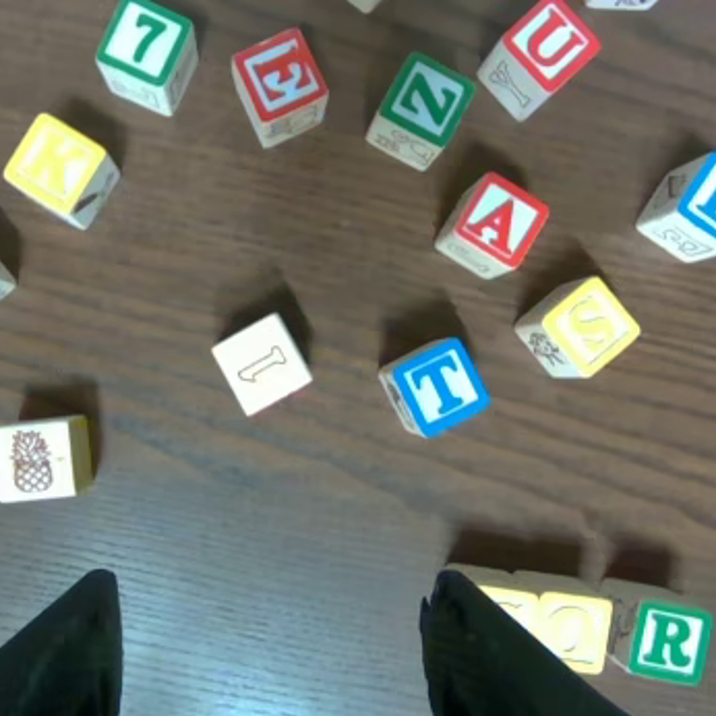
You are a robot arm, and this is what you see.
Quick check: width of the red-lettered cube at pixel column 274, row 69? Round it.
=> 3 centimetres
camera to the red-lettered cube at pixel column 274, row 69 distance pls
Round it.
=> 26 centimetres
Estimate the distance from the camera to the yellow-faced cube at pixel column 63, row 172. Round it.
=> 26 centimetres
